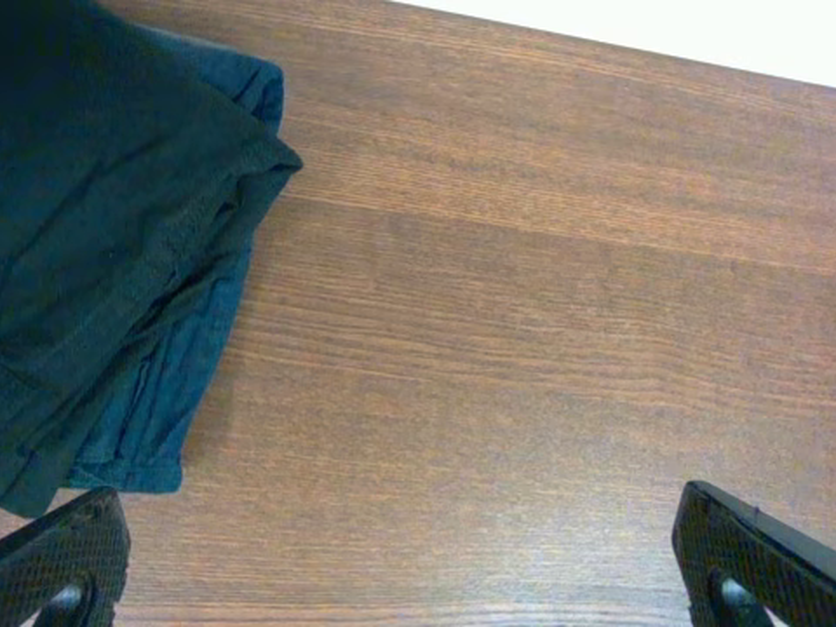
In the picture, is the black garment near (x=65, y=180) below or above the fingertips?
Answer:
above
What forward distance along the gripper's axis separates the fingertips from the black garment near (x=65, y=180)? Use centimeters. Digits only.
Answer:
19.6
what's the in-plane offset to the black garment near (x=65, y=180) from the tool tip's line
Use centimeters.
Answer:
left 16.1, up 1.2
